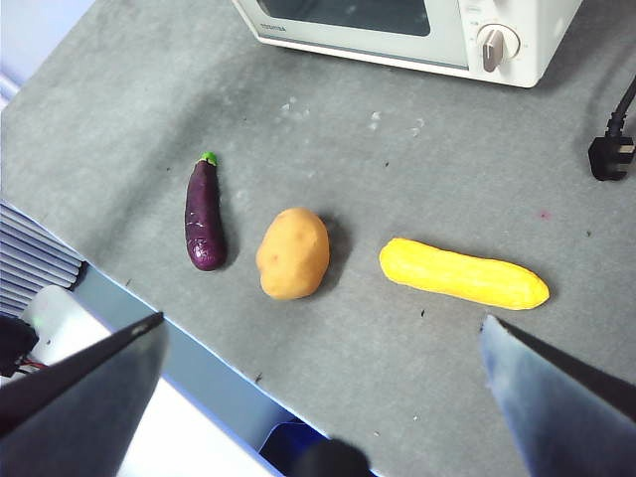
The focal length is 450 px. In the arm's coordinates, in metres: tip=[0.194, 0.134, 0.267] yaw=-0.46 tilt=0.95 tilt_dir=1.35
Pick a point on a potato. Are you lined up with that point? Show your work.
Potato: pixel (294, 252)
Going straight down, the gripper lands at: (429, 436)
Gap right in the picture ~ -0.094 m
Gap up in the picture ~ 0.144 m
Picture right, in the arm's axes = (cos(yaw), sin(yaw)) = (cos(-0.46), sin(-0.46)) = (0.896, -0.444)
Picture up, in the arm's axes = (-sin(yaw), cos(yaw)) = (0.444, 0.896)
Move = gap right * picture right + gap up * picture up = -0.094 * (0.896, -0.444) + 0.144 * (0.444, 0.896) = (-0.020, 0.171) m
New position = tip + move = (0.194, 0.134) + (-0.020, 0.171) = (0.174, 0.305) m
Distance to move = sqrt((-0.020)**2 + 0.171**2) = 0.172 m
Lined up (within 0.02 m)? 0.172 >= 0.02, so no
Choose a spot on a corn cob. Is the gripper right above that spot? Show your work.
Corn cob: pixel (463, 273)
Going straight down, the gripper lands at: (429, 436)
Gap right in the picture ~ 0.044 m
Gap up in the picture ~ 0.110 m
Picture right, in the arm's axes = (cos(yaw), sin(yaw)) = (cos(-0.46), sin(-0.46)) = (0.896, -0.444)
Picture up, in the arm's axes = (-sin(yaw), cos(yaw)) = (0.444, 0.896)
Move = gap right * picture right + gap up * picture up = 0.044 * (0.896, -0.444) + 0.110 * (0.444, 0.896) = (0.088, 0.079) m
New position = tip + move = (0.194, 0.134) + (0.088, 0.079) = (0.282, 0.213) m
Distance to move = sqrt(0.088**2 + 0.079**2) = 0.118 m
Lined up (within 0.02 m)? 0.118 >= 0.02, so no
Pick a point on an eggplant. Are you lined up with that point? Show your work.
Eggplant: pixel (203, 216)
Going straight down, the gripper lands at: (429, 436)
Gap right in the picture ~ -0.212 m
Gap up in the picture ~ 0.221 m
Picture right, in the arm's axes = (cos(yaw), sin(yaw)) = (cos(-0.46), sin(-0.46)) = (0.896, -0.444)
Picture up, in the arm's axes = (-sin(yaw), cos(yaw)) = (0.444, 0.896)
Move = gap right * picture right + gap up * picture up = -0.212 * (0.896, -0.444) + 0.221 * (0.444, 0.896) = (-0.092, 0.292) m
New position = tip + move = (0.194, 0.134) + (-0.092, 0.292) = (0.102, 0.426) m
Distance to move = sqrt((-0.092)**2 + 0.292**2) = 0.306 m
Lined up (within 0.02 m)? 0.306 >= 0.02, so no
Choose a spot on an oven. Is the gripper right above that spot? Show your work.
Oven: pixel (417, 30)
Going straight down, the gripper lands at: (429, 436)
Gap right in the picture ~ 0.039 m (measured parallel to the ground, though from here the point appears left of the landing spot)
Gap up in the picture ~ 0.338 m
Picture right, in the arm's axes = (cos(yaw), sin(yaw)) = (cos(-0.46), sin(-0.46)) = (0.896, -0.444)
Picture up, in the arm's axes = (-sin(yaw), cos(yaw)) = (0.444, 0.896)
Move = gap right * picture right + gap up * picture up = 0.039 * (0.896, -0.444) + 0.338 * (0.444, 0.896) = (0.185, 0.286) m
New position = tip + move = (0.194, 0.134) + (0.185, 0.286) = (0.379, 0.420) m
Distance to move = sqrt(0.185**2 + 0.286**2) = 0.341 m
Lined up (within 0.02 m)? 0.341 >= 0.02, so no
